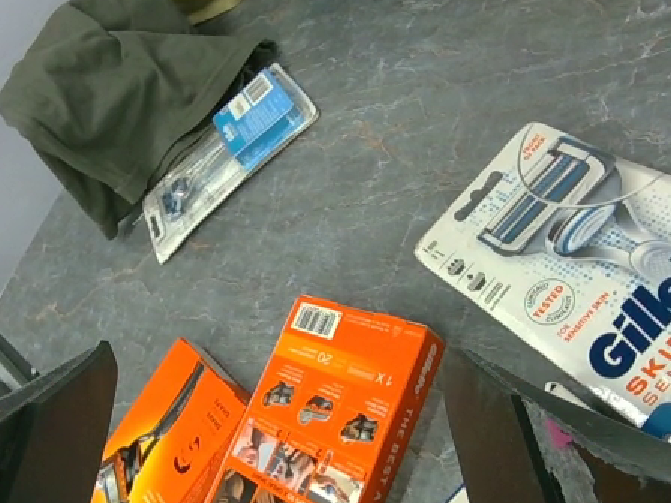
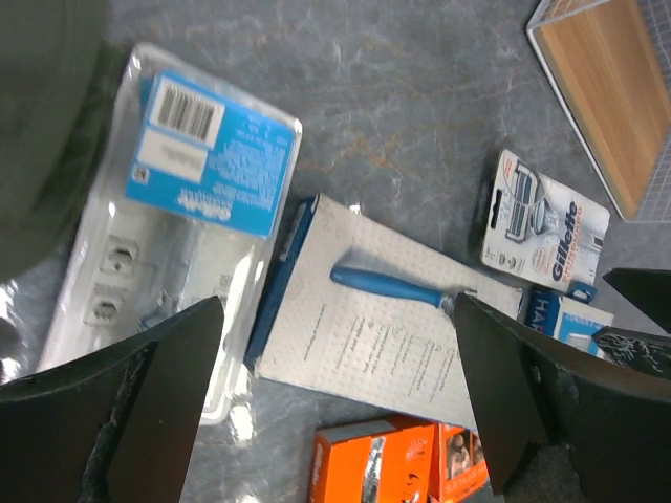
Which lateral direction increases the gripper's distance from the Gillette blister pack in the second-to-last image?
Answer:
left
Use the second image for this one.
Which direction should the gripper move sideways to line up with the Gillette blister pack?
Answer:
right
